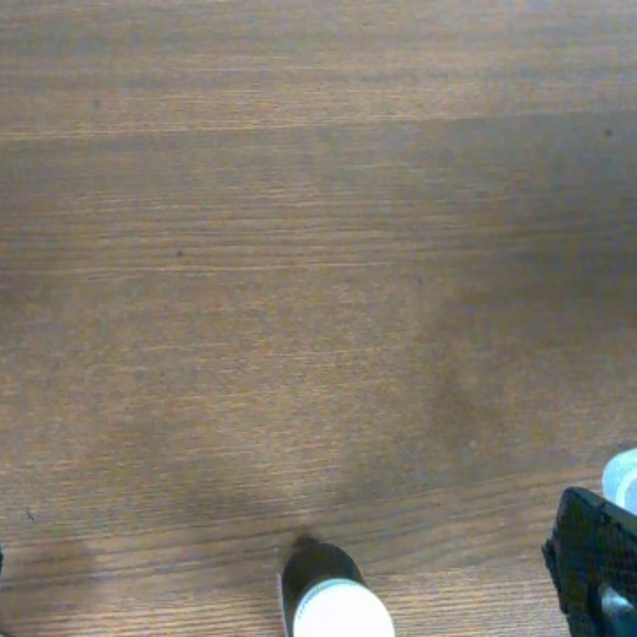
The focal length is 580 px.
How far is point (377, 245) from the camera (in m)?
0.35
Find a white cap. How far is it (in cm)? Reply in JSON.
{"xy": [342, 611], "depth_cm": 17.7}
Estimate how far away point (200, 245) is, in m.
0.35
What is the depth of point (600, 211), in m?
0.36
